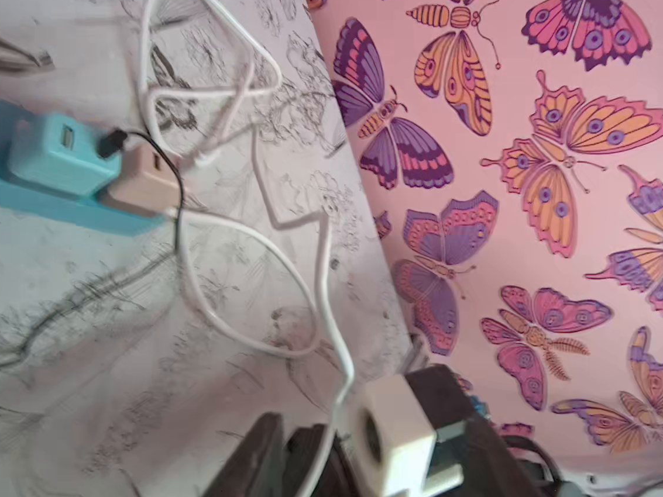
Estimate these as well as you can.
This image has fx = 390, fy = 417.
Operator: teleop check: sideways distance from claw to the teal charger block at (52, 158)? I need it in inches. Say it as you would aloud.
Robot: Left by seven inches.
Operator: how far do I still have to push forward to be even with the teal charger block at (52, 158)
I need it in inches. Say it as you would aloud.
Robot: Five inches.
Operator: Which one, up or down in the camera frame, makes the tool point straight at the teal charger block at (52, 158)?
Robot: Up.
